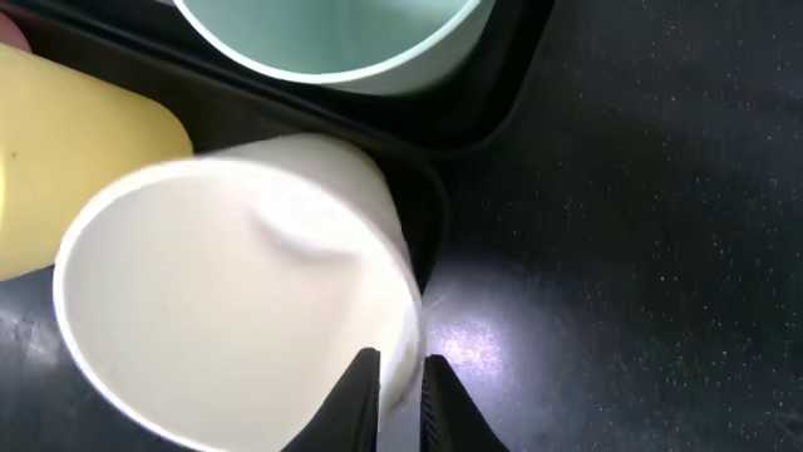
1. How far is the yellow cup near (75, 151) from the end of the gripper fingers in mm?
about 108 mm
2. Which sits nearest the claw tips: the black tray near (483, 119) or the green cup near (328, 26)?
the black tray
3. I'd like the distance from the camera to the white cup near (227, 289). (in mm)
about 125 mm
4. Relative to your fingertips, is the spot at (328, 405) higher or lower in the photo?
lower
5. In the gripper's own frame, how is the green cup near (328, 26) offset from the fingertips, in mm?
29 mm left, 68 mm up, 100 mm forward
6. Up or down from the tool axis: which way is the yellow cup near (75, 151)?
up
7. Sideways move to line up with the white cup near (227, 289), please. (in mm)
53 mm left
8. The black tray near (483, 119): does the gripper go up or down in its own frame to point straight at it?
up
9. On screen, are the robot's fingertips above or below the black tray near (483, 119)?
below
